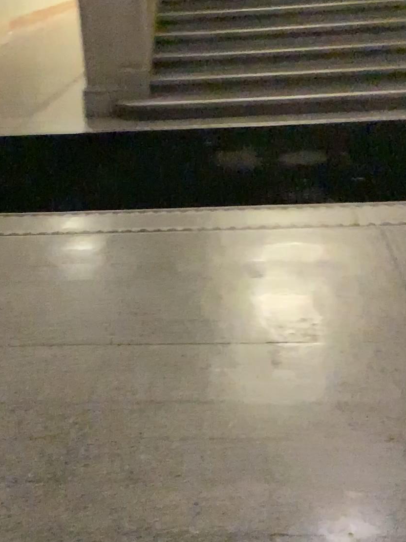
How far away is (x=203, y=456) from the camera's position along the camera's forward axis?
7.68 feet

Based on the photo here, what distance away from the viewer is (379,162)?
4.92m

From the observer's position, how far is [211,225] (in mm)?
4153

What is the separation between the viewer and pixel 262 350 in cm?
291

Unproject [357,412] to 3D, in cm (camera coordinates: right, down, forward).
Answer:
(49, 44, 251)

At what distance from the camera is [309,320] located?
3.10 meters

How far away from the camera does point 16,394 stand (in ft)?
8.84

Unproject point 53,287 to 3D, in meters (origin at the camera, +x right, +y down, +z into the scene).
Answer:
(-0.68, 0.07, 3.51)

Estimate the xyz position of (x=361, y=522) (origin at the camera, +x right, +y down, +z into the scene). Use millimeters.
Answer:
(406, 644, 2062)

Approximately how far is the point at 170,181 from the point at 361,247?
1.54m

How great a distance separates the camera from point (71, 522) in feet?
6.93

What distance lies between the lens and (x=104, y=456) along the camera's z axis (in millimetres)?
2366

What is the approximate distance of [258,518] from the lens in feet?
6.86
